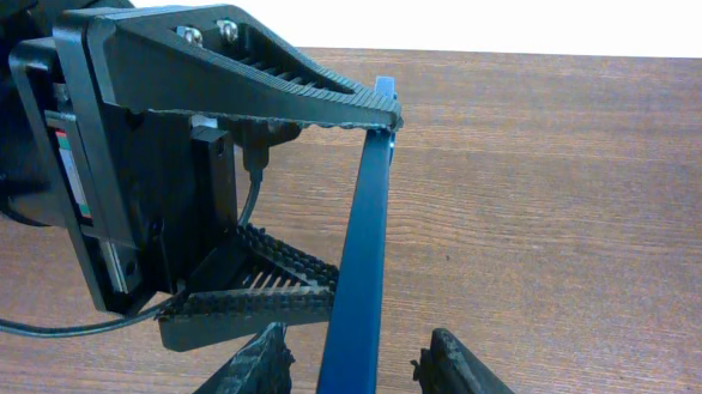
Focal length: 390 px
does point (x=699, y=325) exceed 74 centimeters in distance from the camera no
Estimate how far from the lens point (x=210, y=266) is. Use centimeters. It's 17 centimeters away.
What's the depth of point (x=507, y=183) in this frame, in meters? 0.39 meters, roughly.
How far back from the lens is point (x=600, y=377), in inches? Close to 12 inches.
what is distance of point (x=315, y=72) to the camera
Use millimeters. Roughly 127 millimeters.
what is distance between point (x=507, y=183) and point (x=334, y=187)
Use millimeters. Just about 175 millimeters.
